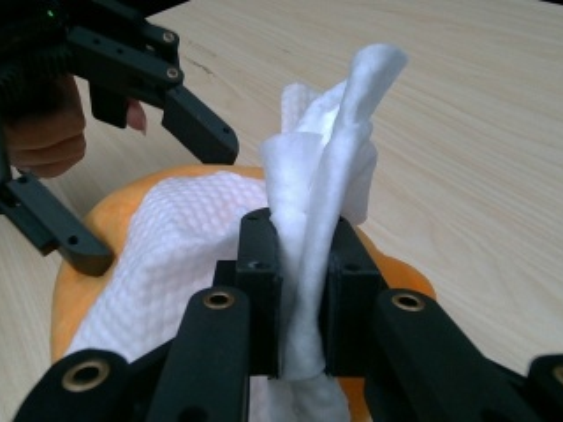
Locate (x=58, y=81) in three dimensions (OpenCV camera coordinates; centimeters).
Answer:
(-10.8, -6.3, 17.6)

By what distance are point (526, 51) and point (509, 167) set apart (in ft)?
0.56

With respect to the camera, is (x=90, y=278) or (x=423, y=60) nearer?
(x=90, y=278)

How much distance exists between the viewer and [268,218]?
0.09 meters

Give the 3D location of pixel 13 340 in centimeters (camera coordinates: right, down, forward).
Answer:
(-15.2, 7.3, 20.4)

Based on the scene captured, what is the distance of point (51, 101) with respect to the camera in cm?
17.4

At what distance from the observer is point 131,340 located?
8.5cm

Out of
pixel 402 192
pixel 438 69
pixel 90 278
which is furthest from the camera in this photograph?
pixel 438 69

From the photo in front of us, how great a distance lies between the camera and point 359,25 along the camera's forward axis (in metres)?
0.43

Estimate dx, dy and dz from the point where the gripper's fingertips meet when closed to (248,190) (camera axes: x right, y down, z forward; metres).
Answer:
(-0.011, -0.013, 0.011)

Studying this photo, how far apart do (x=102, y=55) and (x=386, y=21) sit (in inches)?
14.45

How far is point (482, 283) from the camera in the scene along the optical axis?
213mm

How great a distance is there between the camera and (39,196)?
0.397 ft

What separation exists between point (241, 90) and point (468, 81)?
20.1 centimetres

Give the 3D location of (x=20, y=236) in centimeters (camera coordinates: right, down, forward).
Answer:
(-18.4, 1.8, 25.5)

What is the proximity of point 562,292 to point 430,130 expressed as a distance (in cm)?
14.4

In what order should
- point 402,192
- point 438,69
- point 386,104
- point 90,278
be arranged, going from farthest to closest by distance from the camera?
point 438,69, point 386,104, point 402,192, point 90,278

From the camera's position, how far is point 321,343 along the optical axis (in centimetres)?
8.1

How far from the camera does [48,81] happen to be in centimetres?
16.9

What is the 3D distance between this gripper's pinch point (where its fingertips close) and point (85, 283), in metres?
0.07

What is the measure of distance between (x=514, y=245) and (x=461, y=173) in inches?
2.47

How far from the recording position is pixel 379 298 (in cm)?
7.0

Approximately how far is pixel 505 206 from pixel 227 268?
0.22 metres

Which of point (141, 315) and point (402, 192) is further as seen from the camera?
point (402, 192)

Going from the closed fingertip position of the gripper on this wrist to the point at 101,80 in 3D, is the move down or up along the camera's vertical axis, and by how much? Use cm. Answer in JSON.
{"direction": "up", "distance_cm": 6.3}

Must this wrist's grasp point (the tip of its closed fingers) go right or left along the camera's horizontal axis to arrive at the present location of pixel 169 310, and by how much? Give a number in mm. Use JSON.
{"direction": "left", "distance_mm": 27}

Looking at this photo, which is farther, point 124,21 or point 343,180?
point 124,21
